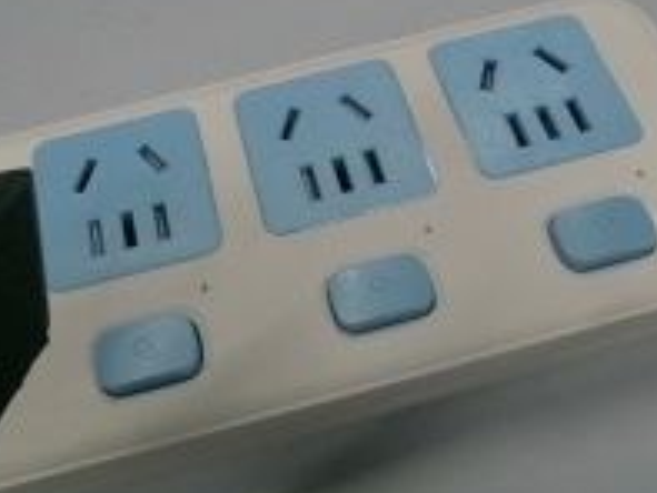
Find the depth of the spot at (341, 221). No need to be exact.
5 in
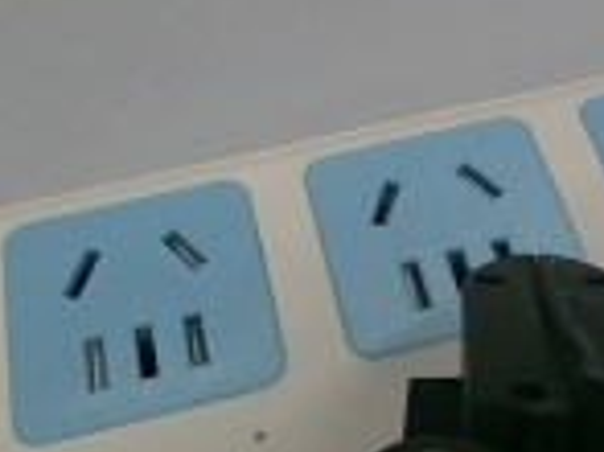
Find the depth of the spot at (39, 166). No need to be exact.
7 in
